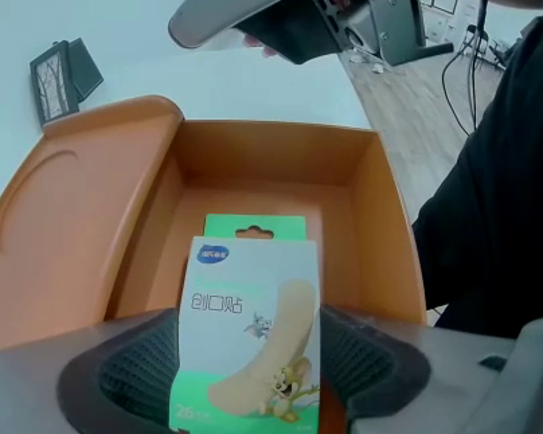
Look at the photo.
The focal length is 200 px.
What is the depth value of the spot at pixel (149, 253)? About 11.3 centimeters.
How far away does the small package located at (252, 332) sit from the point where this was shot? About 8.3 centimeters.
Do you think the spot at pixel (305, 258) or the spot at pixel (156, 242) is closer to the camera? The spot at pixel (305, 258).
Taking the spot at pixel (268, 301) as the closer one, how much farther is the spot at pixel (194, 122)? About 2.8 centimeters.
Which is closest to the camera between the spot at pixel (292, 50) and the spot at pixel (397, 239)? The spot at pixel (397, 239).
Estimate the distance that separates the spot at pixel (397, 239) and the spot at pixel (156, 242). About 14.2 centimeters.
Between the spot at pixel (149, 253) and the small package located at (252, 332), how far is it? About 7.9 centimeters.
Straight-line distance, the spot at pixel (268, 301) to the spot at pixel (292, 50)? About 15.7 centimeters.
